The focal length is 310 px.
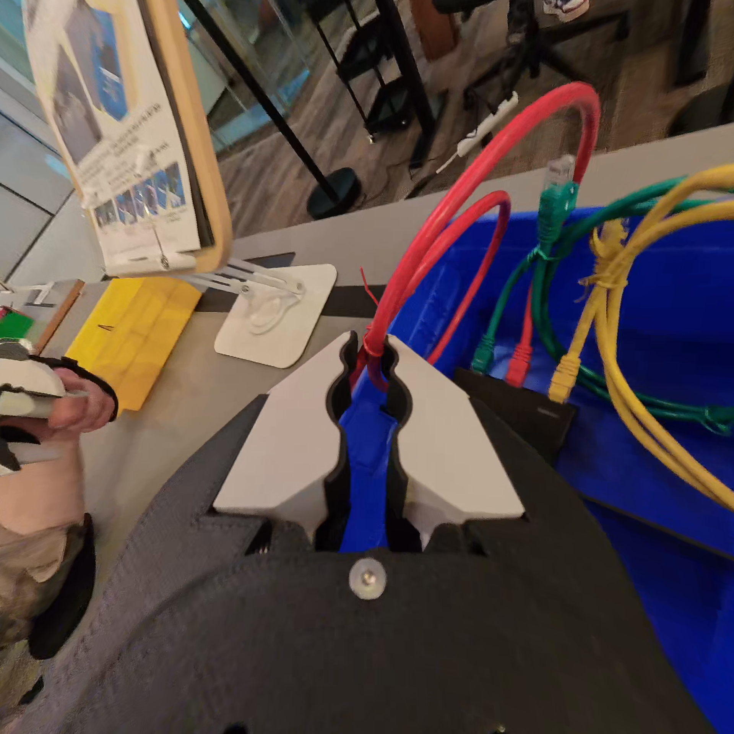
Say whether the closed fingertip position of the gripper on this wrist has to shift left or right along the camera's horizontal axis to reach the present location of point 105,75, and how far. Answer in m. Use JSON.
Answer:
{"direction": "left", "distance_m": 0.222}

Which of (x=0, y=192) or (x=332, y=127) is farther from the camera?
(x=0, y=192)

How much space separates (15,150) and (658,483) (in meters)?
6.039

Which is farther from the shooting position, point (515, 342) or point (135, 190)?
point (135, 190)

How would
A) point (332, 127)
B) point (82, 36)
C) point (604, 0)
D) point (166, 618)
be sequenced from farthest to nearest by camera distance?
point (332, 127)
point (604, 0)
point (82, 36)
point (166, 618)

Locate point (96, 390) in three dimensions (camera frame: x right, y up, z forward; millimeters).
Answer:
(-303, -26, 345)

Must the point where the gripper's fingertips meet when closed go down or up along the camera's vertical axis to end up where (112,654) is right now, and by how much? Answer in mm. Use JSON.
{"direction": "down", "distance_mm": 55}

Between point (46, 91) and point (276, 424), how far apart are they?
21.03 inches

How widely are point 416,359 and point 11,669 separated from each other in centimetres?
125.5

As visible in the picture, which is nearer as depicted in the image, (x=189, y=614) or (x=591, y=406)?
(x=189, y=614)

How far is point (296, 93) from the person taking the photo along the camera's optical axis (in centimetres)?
316.0

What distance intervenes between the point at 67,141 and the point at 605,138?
158.8cm

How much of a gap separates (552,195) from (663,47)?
185.0 centimetres

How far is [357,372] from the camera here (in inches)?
5.56

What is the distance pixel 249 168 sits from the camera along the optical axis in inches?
122.21

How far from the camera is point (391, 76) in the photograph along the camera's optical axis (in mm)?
2278

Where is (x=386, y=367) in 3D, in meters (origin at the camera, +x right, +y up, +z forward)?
(0.008, 0.000, 0.128)

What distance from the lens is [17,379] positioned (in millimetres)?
262

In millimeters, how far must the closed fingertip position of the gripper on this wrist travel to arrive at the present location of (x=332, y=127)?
3007

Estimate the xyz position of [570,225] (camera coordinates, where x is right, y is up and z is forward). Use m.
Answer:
(0.109, 0.076, 0.165)

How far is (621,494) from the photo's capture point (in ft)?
0.633

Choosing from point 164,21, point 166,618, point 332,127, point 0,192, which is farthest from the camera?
point 0,192

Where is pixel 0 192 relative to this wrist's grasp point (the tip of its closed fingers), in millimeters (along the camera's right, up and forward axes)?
(-4196, 1990, 3377)

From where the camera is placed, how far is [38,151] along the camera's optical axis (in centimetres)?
373.0

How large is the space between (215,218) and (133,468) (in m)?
0.479

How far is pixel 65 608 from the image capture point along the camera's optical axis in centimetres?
42.7

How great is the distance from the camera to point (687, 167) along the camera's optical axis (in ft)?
0.824
